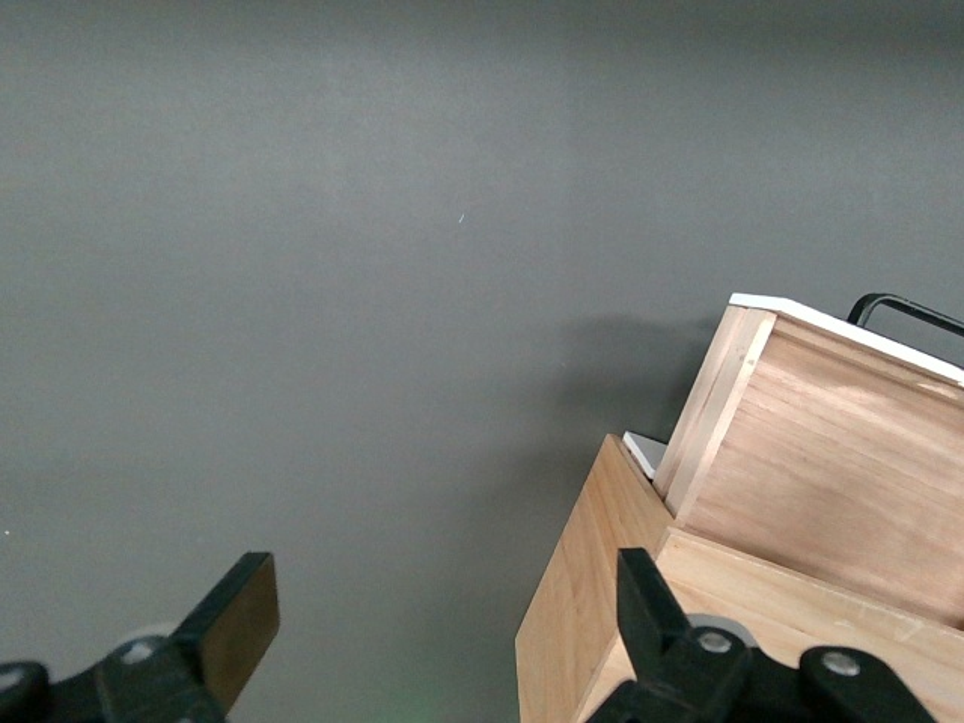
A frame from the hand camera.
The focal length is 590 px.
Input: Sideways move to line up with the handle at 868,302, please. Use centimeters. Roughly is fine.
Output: 29cm to the right.
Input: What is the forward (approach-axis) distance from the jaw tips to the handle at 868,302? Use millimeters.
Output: About 266mm.
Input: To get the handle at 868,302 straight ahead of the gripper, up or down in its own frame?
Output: Up.
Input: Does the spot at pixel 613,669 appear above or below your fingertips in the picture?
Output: Below.
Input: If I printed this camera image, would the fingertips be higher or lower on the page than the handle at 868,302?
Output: Lower.
